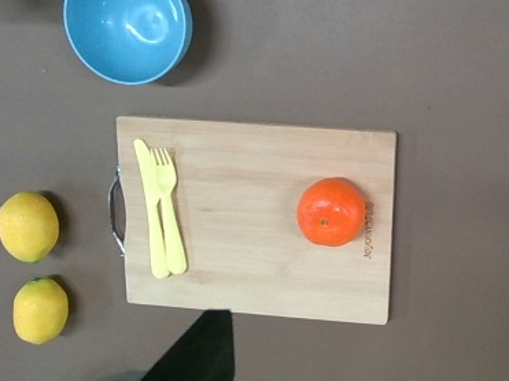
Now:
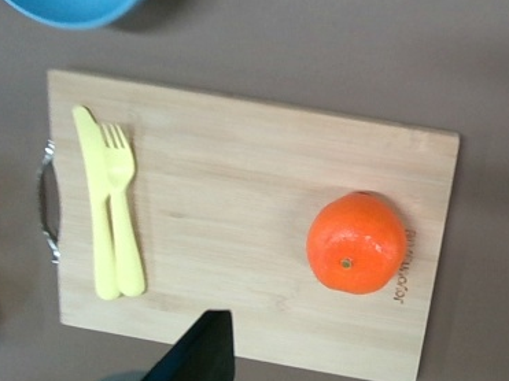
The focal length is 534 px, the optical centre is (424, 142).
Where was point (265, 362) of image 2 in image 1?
[276, 316]
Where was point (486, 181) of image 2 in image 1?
[418, 163]
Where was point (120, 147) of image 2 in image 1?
[166, 164]
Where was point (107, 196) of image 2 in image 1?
[158, 200]
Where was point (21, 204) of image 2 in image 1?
[97, 215]
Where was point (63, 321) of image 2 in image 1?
[129, 300]
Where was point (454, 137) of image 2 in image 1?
[392, 133]
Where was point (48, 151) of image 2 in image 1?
[116, 173]
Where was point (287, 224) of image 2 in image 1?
[284, 207]
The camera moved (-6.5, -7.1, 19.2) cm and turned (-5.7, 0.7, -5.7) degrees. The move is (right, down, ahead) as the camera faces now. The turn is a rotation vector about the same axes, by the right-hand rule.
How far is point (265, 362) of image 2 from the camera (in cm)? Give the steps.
Match in image 1: (276, 316)
Lens distortion: small
Without the rotation = (276, 316) rotated by (5.7, -0.7, 5.7) degrees = (259, 244)
Shift in y = 244 − 362 = -118 px
Pixels from centre = 244 − 142 = 102 px
Depth = (focal length × move down − pixels from centre × move ahead) / shift = (534 × (-7.1) − 102 × 19.2) / (-118) = (-3791.4 − 1958.4) / (-118) = -5749.8 / (-118) = 48.7 cm
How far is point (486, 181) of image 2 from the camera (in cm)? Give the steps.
Match in image 1: (418, 163)
Lens distortion: small
Without the rotation = (418, 163) rotated by (5.7, -0.7, 5.7) degrees = (412, 109)
Shift in x = 412 − 486 = -74 px
Pixels from centre = 412 − 424 = -12 px
Depth = (focal length × move right − pixels from centre × move ahead) / shift = (534 × (-6.5) − (-12) × 19.2) / (-74) = (-3471 − (-230.4)) / (-74) = -3240.6 / (-74) = 43.8 cm
